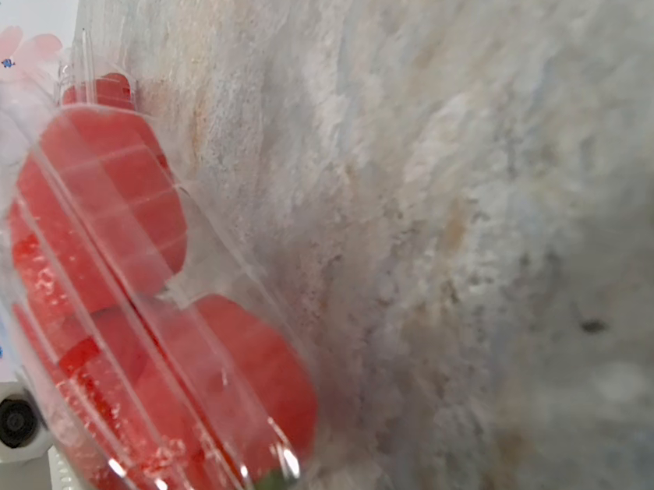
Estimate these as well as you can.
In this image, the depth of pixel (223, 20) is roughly 0.17 m.
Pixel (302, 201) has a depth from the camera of 0.13 m.
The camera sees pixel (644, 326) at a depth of 0.07 m.
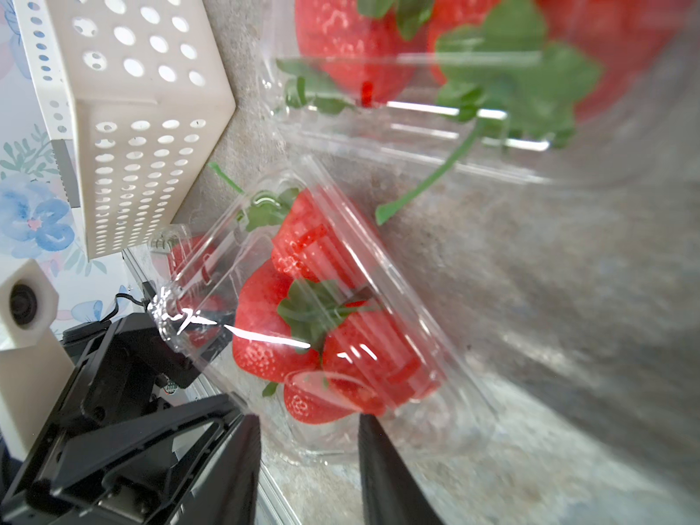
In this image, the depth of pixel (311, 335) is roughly 0.10 m.
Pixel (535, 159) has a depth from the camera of 0.08 m.
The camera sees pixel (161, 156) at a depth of 0.18 m.
